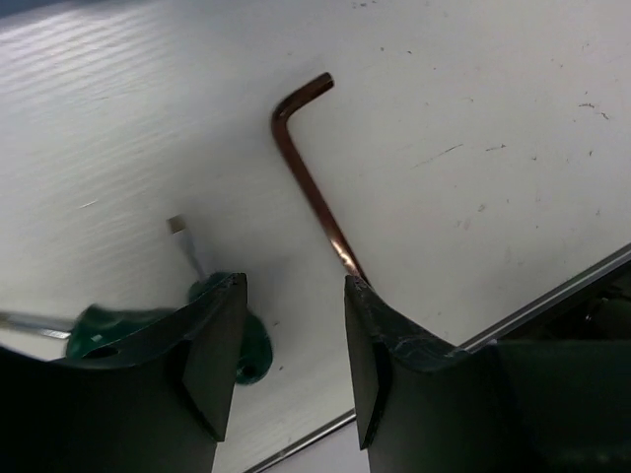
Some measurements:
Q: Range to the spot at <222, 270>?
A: The depth is 21.1 cm.
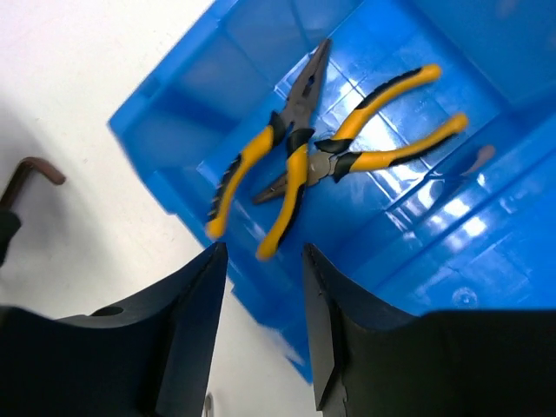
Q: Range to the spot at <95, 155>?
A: The depth is 30.9 cm.
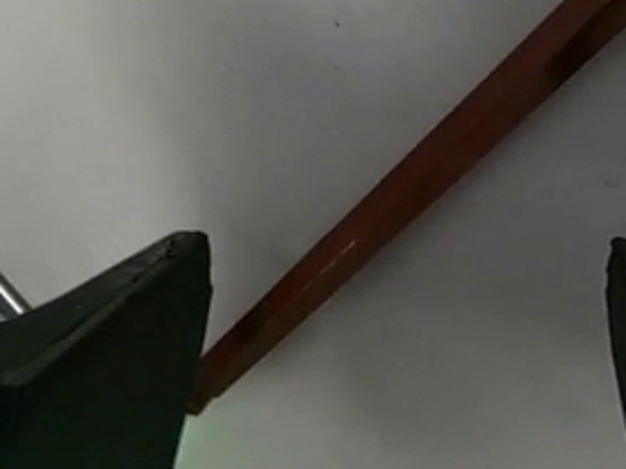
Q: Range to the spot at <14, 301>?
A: The depth is 24.8 cm.
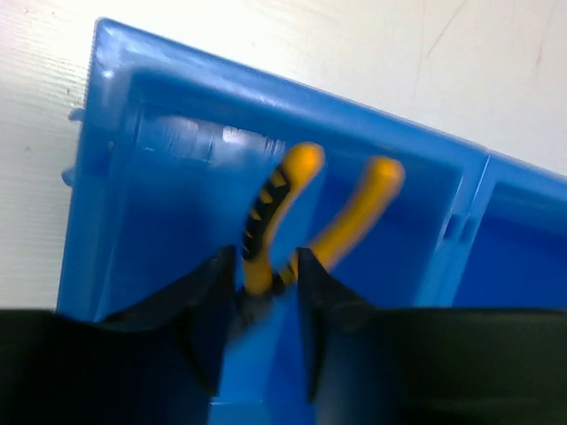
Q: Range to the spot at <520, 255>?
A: The depth is 26.5 cm.
